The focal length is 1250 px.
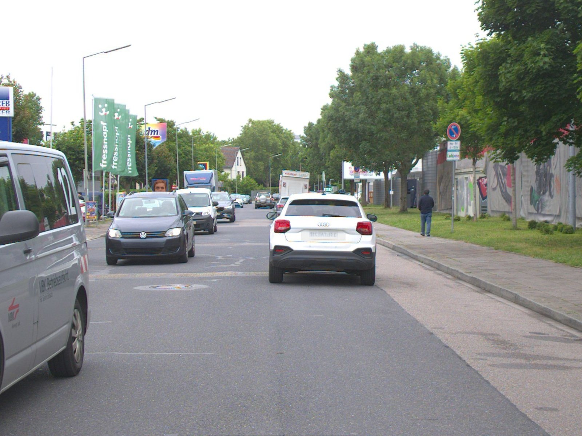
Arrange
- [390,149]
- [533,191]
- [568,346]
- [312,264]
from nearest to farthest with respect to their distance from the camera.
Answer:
[568,346] < [312,264] < [533,191] < [390,149]

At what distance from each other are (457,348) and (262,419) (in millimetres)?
4625

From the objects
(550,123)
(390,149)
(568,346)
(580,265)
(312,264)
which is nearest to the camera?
(568,346)

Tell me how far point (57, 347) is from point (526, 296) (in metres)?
11.1

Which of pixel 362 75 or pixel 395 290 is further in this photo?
pixel 362 75

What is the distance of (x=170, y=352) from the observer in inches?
473

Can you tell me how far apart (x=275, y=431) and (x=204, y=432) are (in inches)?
18.3

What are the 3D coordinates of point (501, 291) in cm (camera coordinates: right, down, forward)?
(350, 122, 2080)

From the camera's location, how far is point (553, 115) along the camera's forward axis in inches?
1241

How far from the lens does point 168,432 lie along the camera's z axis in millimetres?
8054

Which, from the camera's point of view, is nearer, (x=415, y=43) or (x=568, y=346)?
(x=568, y=346)

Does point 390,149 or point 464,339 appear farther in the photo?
point 390,149

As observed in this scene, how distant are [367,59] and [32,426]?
6897cm

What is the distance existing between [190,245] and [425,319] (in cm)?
1195

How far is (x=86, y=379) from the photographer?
33.6 feet

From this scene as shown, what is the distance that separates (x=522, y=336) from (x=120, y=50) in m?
49.4

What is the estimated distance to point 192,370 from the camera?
10.8 m

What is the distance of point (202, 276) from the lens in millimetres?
22894

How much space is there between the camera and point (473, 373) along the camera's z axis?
10961 millimetres

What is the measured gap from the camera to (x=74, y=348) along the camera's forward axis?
32.9ft

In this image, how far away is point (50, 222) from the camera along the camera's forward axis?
798 centimetres

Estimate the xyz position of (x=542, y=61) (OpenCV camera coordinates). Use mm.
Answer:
(5951, -3674, 29607)

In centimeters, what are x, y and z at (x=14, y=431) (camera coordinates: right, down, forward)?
(-176, 135, 791)
